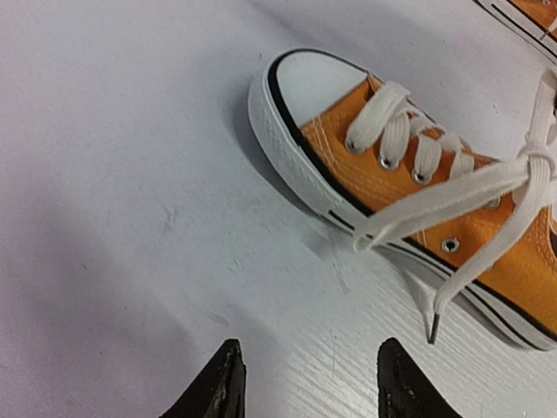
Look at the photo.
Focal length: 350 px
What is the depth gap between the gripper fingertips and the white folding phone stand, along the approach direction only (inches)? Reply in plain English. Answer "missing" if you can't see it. missing
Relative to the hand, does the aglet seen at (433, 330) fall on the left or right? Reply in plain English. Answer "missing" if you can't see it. Right, that's it.
